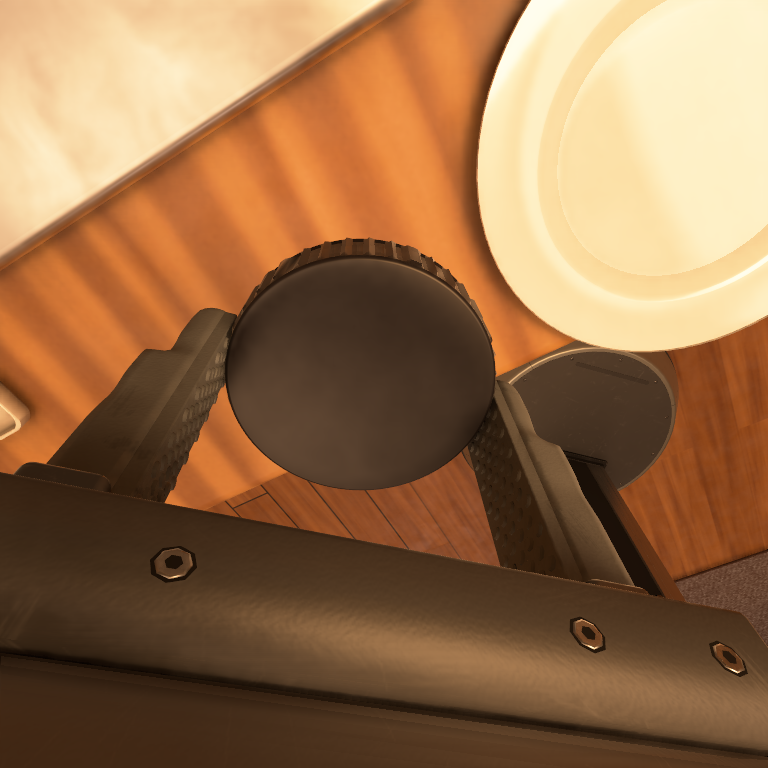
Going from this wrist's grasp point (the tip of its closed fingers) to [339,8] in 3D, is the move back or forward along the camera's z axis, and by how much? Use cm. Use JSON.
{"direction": "forward", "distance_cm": 9.8}

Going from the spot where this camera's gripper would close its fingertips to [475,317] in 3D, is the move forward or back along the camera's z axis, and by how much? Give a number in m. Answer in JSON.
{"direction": "back", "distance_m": 0.026}

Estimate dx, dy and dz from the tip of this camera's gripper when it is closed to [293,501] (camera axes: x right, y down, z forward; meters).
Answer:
(-0.289, 0.388, 1.525)

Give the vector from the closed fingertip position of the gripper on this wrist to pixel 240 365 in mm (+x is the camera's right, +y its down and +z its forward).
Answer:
(-29, -2, -21)

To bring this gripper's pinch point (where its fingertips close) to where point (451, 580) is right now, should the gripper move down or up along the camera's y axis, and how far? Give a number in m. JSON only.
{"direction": "down", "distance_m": 0.028}

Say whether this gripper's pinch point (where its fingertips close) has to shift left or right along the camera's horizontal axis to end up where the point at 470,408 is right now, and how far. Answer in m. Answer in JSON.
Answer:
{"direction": "right", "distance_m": 0.032}

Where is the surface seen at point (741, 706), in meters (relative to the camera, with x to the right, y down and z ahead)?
(0.043, 0.039, 0.061)

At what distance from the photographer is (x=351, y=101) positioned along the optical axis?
0.293 meters

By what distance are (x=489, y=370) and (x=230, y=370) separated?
0.222 feet

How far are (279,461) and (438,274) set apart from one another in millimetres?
69

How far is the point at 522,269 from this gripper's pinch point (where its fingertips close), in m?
0.214

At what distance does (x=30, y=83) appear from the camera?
26.3 centimetres

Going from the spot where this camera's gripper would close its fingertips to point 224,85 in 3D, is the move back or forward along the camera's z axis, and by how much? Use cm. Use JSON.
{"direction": "forward", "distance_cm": 11.3}

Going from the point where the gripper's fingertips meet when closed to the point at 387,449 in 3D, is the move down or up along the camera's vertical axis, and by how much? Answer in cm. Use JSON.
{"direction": "down", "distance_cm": 2.1}

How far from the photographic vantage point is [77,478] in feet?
0.240

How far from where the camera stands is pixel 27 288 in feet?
1.127

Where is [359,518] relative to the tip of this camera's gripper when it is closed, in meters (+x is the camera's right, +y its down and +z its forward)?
(-0.075, 0.456, 1.571)

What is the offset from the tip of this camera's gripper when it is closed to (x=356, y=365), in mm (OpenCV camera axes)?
(1, -2, -20)

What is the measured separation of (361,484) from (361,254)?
2.70 inches

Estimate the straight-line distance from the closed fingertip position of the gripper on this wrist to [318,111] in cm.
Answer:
21.3
